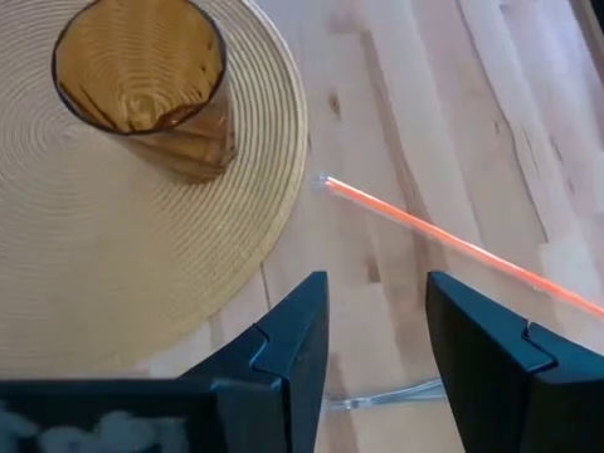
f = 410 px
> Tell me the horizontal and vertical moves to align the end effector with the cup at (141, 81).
Left by 15.1 cm, then up by 4.9 cm
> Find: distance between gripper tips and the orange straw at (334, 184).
22.5 cm
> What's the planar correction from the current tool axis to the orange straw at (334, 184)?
Left by 2.2 cm, then down by 3.0 cm
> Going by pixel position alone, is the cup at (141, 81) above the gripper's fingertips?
Yes
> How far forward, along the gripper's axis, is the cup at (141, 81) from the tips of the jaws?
19.7 cm
